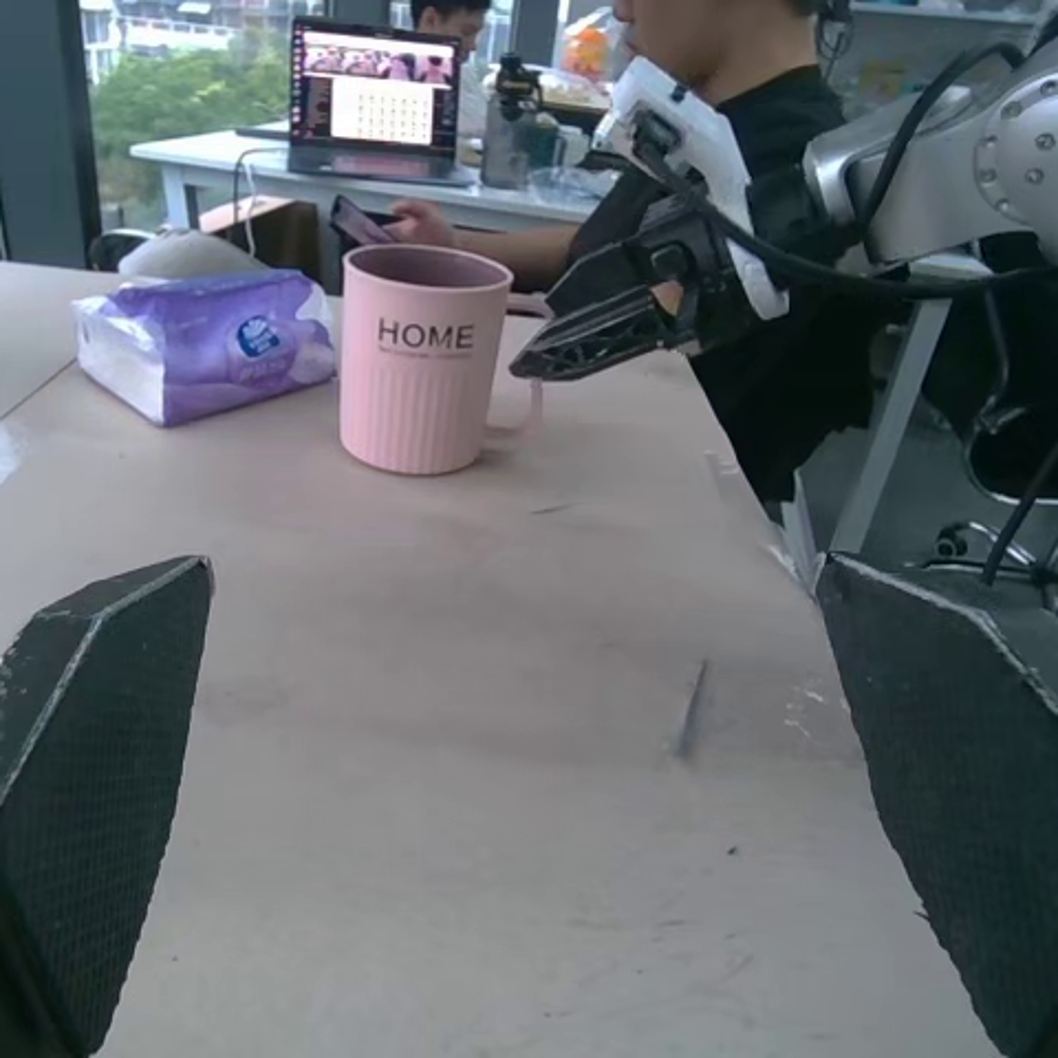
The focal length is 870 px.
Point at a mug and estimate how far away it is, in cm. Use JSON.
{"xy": [419, 355], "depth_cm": 37.3}
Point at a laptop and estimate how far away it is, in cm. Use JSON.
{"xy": [375, 82], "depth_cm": 136.9}
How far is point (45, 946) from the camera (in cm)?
6.2
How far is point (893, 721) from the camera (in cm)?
8.6
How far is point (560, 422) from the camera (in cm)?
48.2
